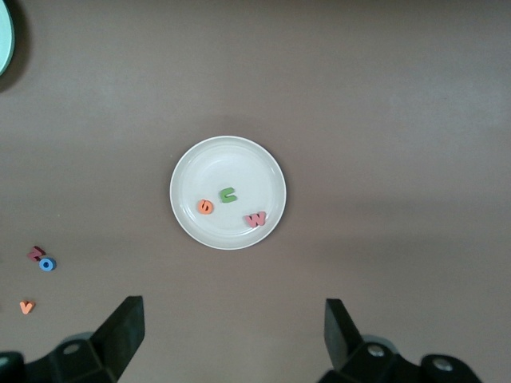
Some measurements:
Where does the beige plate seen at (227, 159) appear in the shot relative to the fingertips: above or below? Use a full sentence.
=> The beige plate seen at (227, 159) appears above the fingertips in the shot.
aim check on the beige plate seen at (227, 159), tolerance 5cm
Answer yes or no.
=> No.
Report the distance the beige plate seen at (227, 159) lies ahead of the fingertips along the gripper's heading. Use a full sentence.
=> The remaining forward travel before the fingers are even with the beige plate seen at (227, 159) is 385mm.
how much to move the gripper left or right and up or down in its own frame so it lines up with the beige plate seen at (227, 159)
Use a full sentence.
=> Aligning the claw with the beige plate seen at (227, 159) in the gripper's own frame takes 37mm left and 73mm up.
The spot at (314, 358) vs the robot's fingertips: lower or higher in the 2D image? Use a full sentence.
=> The spot at (314, 358) is lower in the 2D image.
